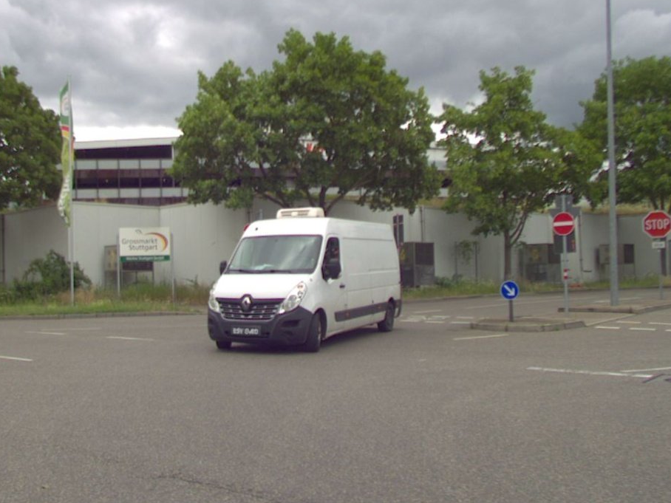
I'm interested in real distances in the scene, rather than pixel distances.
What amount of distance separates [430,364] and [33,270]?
75.1 feet

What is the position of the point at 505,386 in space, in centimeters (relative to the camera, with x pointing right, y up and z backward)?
(189, -150, -879)

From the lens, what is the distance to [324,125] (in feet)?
89.8

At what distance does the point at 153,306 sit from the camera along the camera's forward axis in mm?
23619

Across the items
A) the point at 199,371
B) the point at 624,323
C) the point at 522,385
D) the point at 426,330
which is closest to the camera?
the point at 522,385

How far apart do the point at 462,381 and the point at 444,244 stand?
3156cm

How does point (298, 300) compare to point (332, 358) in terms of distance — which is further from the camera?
point (298, 300)

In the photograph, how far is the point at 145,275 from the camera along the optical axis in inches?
1203

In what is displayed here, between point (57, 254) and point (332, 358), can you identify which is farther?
point (57, 254)

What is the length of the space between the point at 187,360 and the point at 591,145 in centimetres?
3118

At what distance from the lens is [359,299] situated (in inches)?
582

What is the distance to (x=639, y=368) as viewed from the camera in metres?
10.4

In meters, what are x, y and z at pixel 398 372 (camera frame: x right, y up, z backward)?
(0.81, -1.57, -10.11)

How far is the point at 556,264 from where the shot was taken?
4381 centimetres

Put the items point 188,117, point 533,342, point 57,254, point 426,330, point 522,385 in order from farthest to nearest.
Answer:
point 57,254 → point 188,117 → point 426,330 → point 533,342 → point 522,385

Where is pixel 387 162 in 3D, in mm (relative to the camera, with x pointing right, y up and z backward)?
(2125, 3691, -32185)

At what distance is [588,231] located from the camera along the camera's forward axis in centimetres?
4691

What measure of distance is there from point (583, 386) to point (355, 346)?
16.9 feet

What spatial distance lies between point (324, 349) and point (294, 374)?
3203 millimetres

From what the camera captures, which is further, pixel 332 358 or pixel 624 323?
pixel 624 323

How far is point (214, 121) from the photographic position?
89.2 ft

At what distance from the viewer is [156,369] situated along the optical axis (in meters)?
10.1

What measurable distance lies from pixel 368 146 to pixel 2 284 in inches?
664
